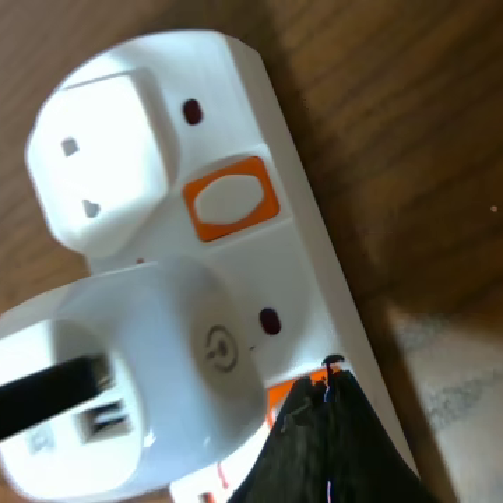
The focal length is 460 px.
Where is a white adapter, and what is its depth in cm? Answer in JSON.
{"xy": [144, 315], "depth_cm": 8.9}
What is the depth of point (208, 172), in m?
0.114
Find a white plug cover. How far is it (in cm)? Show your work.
Location: (95, 155)
Edge pixels: (73, 87), (125, 243)
Apparent size = √((125 − 73)² + (243 − 87)²) = 164 px
Real size ≈ 4.5 cm
Distance = focal length × real size / apparent size = 460 × 4.5 / 164 = 12.6 cm
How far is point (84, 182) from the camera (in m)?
0.126
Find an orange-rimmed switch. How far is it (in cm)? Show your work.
Location: (232, 201)
Edge pixels: (191, 215), (271, 183)
Apparent size = √((271 − 191)² + (215 − 183)²) = 86 px
Real size ≈ 2.2 cm
Distance = focal length × real size / apparent size = 460 × 2.2 / 86 = 11.8 cm
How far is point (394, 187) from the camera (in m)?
0.120
